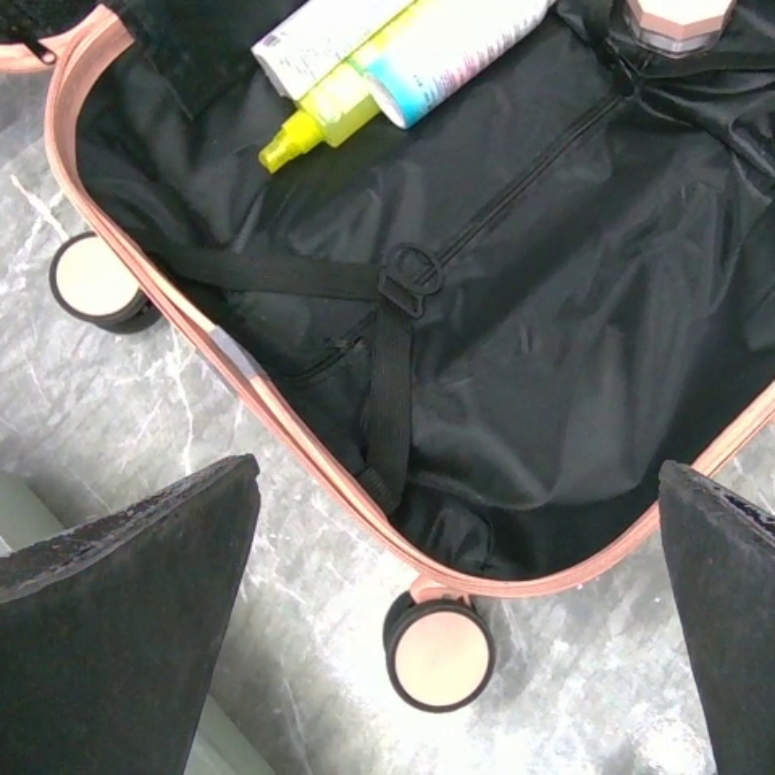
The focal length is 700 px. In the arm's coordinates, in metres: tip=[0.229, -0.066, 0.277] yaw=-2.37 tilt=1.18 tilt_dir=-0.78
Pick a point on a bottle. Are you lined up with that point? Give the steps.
Bottle: pixel (339, 108)
Where the gripper would land if it went straight down: (486, 544)
Gap right in the image ≈ -0.100 m
Gap up in the image ≈ 0.280 m
Image right, in the arm's axes = (cos(yaw), sin(yaw)) = (cos(-2.37), sin(-2.37)) = (-0.717, -0.697)
Image up, in the arm's axes = (-sin(yaw), cos(yaw)) = (0.697, -0.717)
Move = gap right × image right + gap up × image up = -0.100 × (-0.717, -0.697) + 0.280 × (0.697, -0.717) = (0.267, -0.131) m
Goal = tip + move = (0.229, -0.066) + (0.267, -0.131) = (0.496, -0.197) m
Distance to move = √(0.267² + (-0.131)²) = 0.297 m
Lined up (within 0.02 m)? 0.297 ≥ 0.02, so no
